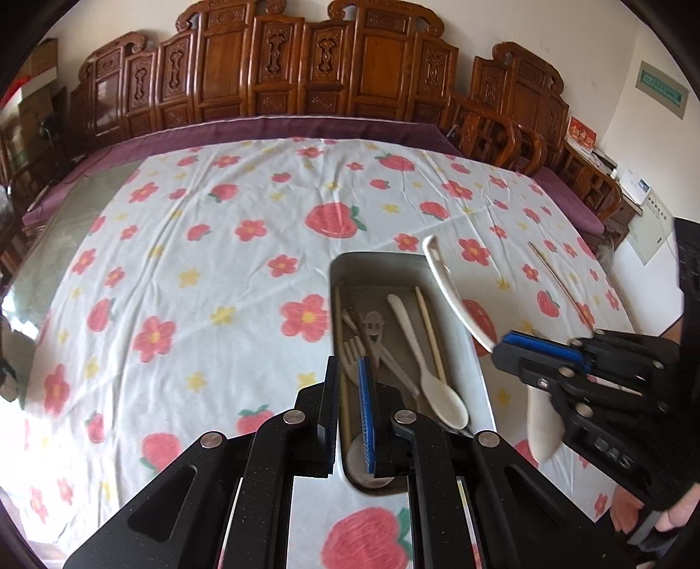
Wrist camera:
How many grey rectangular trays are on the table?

One tray

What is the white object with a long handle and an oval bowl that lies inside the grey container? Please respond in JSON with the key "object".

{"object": "spoon"}

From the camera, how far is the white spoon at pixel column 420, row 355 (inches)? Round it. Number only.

10

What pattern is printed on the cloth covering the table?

The cloth is printed with strawberries and with red and yellow flowers on a white background.

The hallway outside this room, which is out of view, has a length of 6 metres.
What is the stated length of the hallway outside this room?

The hallway is stated to be 6 metres long.

